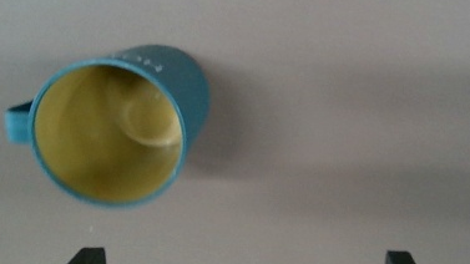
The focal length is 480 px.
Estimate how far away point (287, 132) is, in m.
0.351
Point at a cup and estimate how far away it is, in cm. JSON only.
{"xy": [111, 127], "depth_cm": 34.4}
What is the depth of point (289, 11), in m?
0.333
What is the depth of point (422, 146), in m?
0.351
